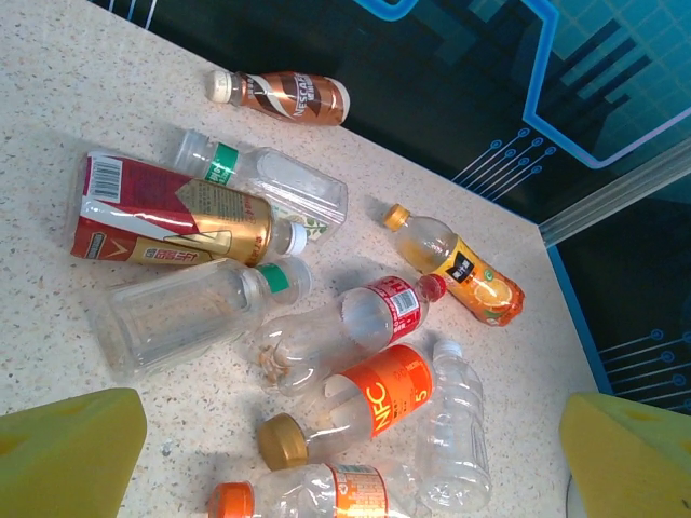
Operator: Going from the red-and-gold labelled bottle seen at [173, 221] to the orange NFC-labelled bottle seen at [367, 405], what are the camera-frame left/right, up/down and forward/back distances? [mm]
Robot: Right by 137 millimeters, then down by 137 millimeters, then forward by 27 millimeters
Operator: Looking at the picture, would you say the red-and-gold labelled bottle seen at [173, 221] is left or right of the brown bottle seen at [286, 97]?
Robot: Left
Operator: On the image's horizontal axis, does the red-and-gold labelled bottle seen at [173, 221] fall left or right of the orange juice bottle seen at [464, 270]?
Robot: Left
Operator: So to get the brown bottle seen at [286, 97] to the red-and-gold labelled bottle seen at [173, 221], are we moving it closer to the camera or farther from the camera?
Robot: Closer
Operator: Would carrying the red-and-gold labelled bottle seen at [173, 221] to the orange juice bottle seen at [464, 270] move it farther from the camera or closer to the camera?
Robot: Farther
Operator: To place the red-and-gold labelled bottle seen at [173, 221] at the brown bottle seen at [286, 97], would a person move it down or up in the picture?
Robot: Up
